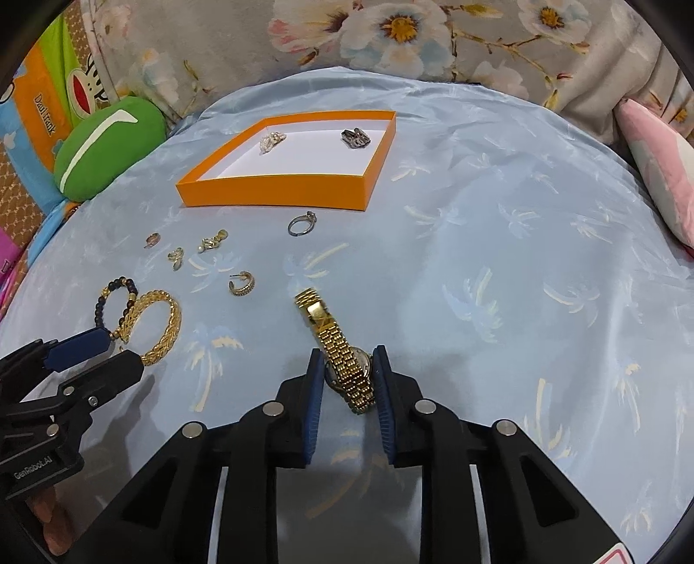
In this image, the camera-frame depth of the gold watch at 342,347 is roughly 5.0 inches.
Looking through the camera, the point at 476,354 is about 4.9 inches away.
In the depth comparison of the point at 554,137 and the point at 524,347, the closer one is the point at 524,347.
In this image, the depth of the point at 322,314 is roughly 5.6 inches.
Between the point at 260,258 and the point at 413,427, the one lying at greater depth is the point at 260,258.
